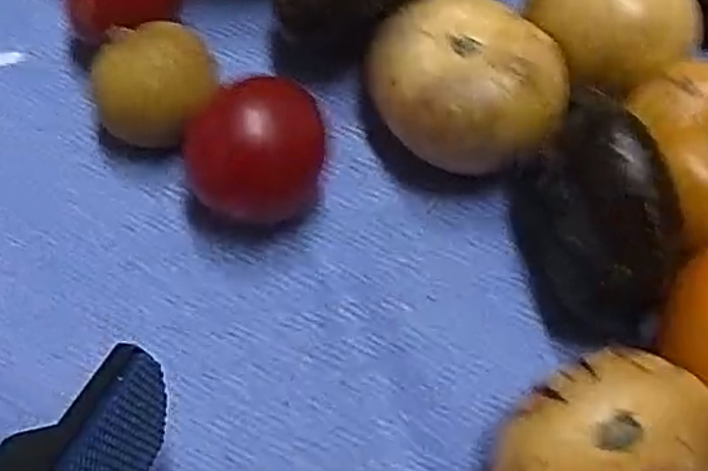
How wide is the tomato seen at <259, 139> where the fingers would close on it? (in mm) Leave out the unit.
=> 29
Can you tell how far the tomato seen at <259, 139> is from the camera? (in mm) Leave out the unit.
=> 154
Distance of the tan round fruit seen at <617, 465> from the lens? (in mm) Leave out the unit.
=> 122
